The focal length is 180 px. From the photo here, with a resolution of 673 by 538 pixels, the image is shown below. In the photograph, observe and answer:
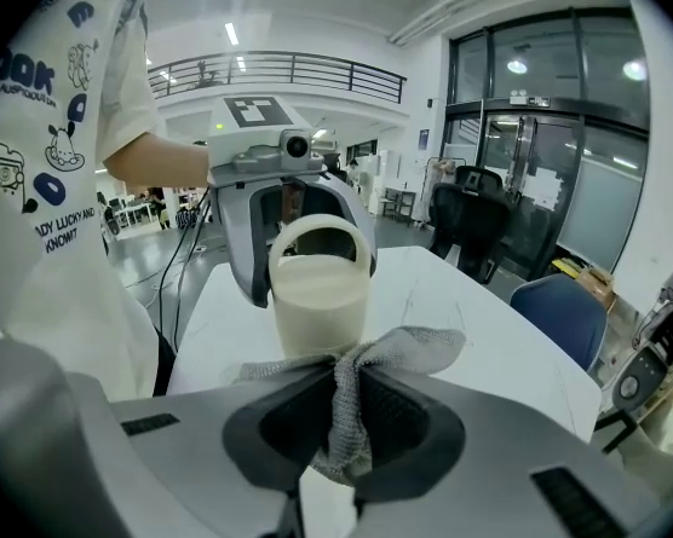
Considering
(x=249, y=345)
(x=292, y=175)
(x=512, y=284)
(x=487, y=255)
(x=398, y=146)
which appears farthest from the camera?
(x=398, y=146)

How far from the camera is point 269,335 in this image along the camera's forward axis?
0.277m

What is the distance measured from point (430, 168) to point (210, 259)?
3.895 meters

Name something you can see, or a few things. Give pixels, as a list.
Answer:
- grey knitted cloth (347, 405)
- pale cup (317, 299)

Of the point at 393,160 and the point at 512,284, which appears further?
the point at 393,160

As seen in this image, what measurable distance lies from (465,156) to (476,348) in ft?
12.685

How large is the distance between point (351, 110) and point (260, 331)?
14.762 ft

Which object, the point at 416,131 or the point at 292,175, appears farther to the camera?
the point at 416,131

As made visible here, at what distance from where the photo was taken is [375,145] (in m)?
4.440

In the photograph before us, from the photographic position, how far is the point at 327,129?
162.87 inches

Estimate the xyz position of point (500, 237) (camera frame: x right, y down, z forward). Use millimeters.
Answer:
(1002, -205, 873)

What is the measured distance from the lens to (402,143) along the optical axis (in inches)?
144.67

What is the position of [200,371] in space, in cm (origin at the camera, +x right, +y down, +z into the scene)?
(-19.4, 14.2, 20.4)

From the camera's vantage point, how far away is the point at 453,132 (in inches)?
108.32

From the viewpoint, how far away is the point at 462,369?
220 millimetres

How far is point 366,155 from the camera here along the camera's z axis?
14.876 feet

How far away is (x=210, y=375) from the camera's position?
20.2 cm

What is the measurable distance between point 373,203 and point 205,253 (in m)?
3.723
